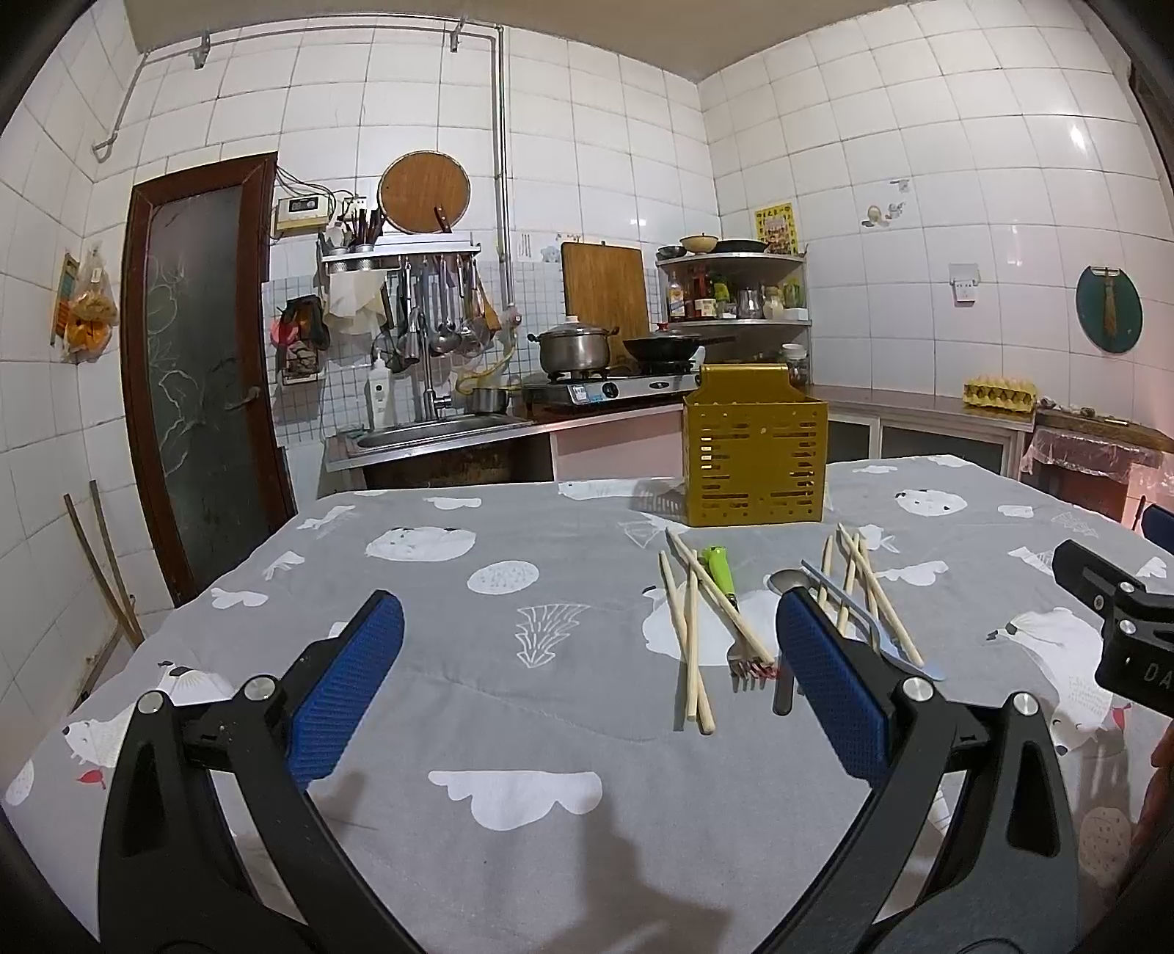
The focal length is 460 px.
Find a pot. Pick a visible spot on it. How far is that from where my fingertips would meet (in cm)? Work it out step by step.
Where the fingertips would meet: pixel (586, 586), depth ≈ 13.1 cm
Pot: pixel (572, 346), depth ≈ 149.0 cm
Forward = object depth - fingertip depth = 149.0 - 13.1 = 135.9 cm
Right of the fingertips ≈ -4.8 cm
Down from the fingertips ≈ -44.5 cm
Total distance = √(forward² + right² + down²) = √(135.9² + (-4.8)² + (-44.5)²) = 143.1 cm
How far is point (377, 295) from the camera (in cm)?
133.6
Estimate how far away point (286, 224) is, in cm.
117.1
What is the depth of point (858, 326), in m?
1.766
